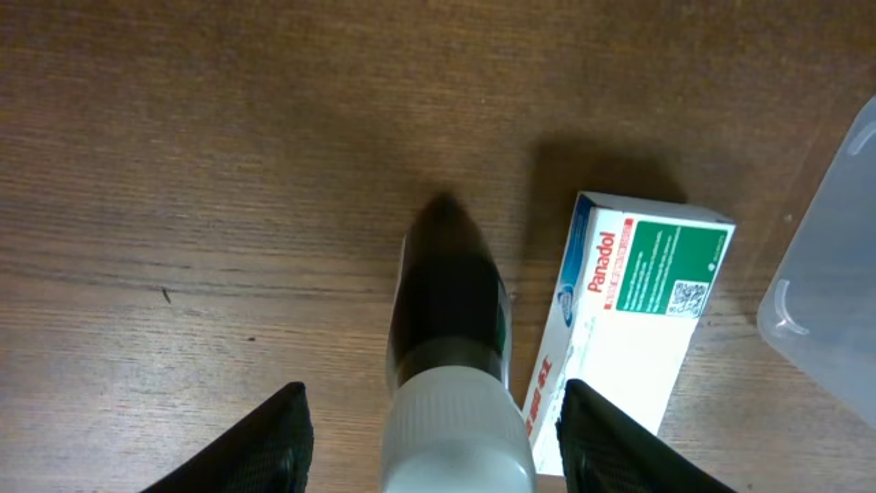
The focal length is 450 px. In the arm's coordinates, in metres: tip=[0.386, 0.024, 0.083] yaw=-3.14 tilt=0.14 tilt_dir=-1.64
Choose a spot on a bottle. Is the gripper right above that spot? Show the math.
Bottle: at (457, 449)
Spot straight below the gripper: (434, 405)
Gap right in the image ~ 0.004 m
Gap up in the image ~ 0.006 m (measured parallel to the ground, though from here the point appears below the landing spot)
Image right, in the arm's axes = (cos(yaw), sin(yaw)) = (cos(-3.14), sin(-3.14)) = (-1.000, -0.002)
Image up, in the arm's axes = (-sin(yaw), cos(yaw)) = (0.002, -1.000)
Move = gap right * image right + gap up * image up = 0.004 * (-1.000, -0.002) + 0.006 * (0.002, -1.000) = (-0.004, -0.006) m
New position = tip + move = (0.386, 0.024) + (-0.004, -0.006) = (0.382, 0.018) m
Length of the move = sqrt((-0.004)**2 + (-0.006)**2) = 0.007 m
Lined up (within 0.02 m)? 0.007 < 0.02, so yes
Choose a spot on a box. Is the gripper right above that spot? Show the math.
Box: at (646, 245)
Spot straight below the gripper: (434, 405)
Gap right in the image ~ 0.072 m
Gap up in the image ~ 0.016 m
Image right, in the arm's axes = (cos(yaw), sin(yaw)) = (cos(-3.14), sin(-3.14)) = (-1.000, -0.002)
Image up, in the arm's axes = (-sin(yaw), cos(yaw)) = (0.002, -1.000)
Move = gap right * image right + gap up * image up = 0.072 * (-1.000, -0.002) + 0.016 * (0.002, -1.000) = (-0.072, -0.016) m
New position = tip + move = (0.386, 0.024) + (-0.072, -0.016) = (0.314, 0.008) m
Length of the move = sqrt((-0.072)**2 + (-0.016)**2) = 0.074 m
Lined up (within 0.02 m)? 0.074 >= 0.02, so no
